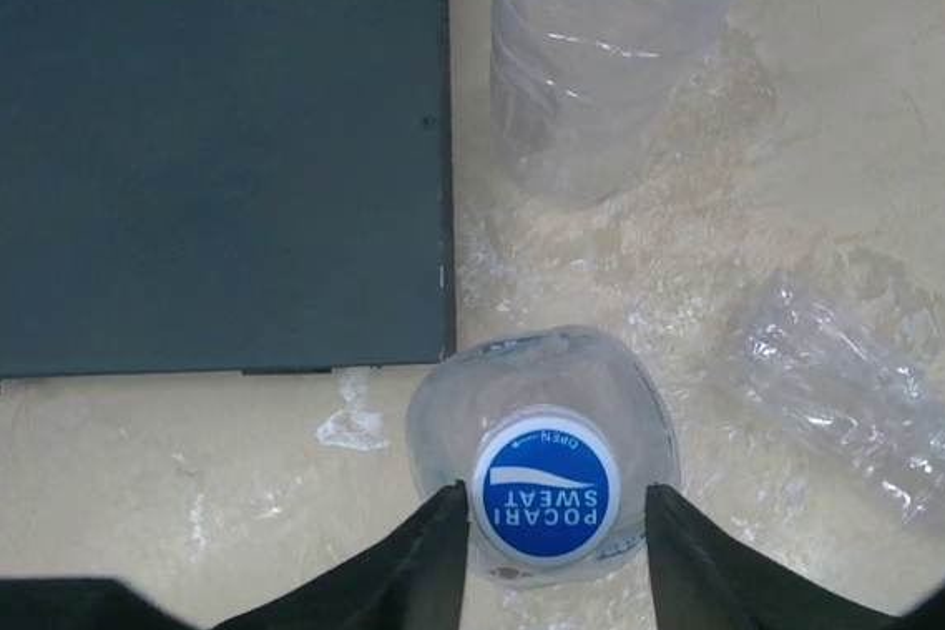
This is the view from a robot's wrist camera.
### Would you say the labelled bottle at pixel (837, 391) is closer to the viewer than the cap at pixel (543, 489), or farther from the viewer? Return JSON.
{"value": "farther"}

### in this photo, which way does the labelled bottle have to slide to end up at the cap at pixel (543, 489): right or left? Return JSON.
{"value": "left"}

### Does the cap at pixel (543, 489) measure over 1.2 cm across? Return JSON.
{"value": true}

